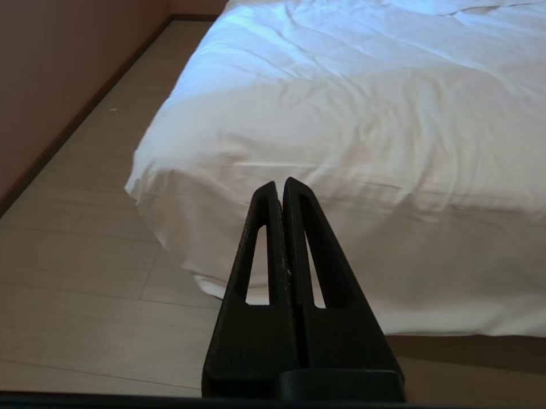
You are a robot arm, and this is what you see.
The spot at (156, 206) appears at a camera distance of 52.9 centimetres.
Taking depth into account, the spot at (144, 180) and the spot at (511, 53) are 67.2 centimetres apart.
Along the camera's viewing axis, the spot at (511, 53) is 69.1 centimetres out.
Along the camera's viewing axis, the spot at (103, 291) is 97.8 centimetres out.
